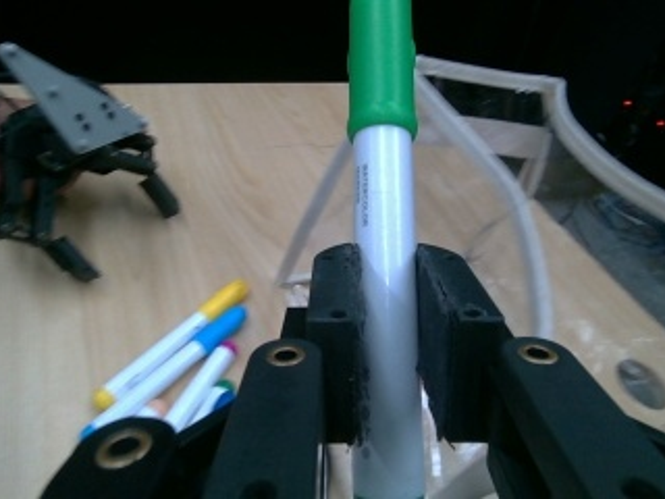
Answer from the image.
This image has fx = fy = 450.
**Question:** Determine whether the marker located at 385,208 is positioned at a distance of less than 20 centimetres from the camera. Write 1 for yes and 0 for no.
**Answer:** 1

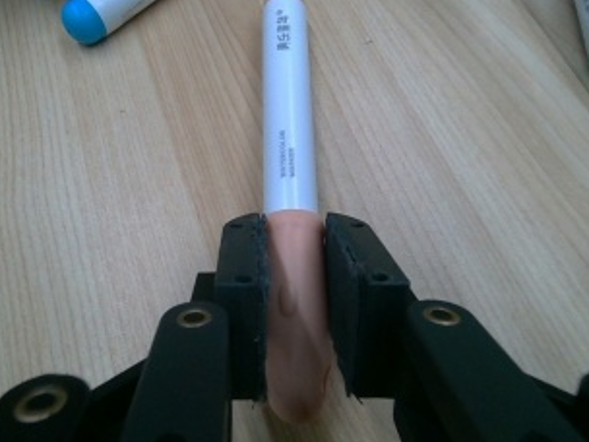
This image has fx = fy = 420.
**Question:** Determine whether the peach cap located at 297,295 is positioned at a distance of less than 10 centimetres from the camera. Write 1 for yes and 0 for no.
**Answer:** 1

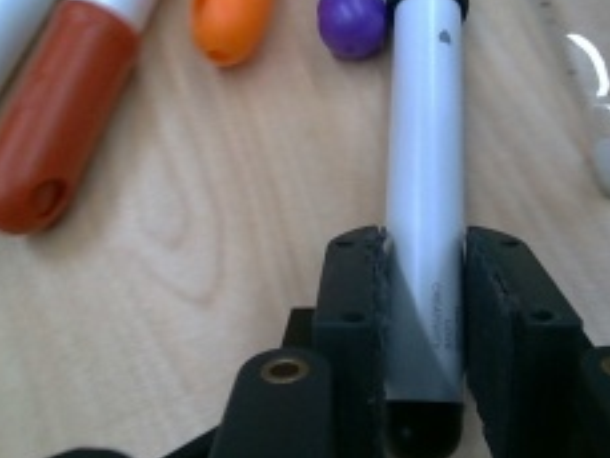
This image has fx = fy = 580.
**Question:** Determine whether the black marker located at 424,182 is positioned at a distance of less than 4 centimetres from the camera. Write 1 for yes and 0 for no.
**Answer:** 0

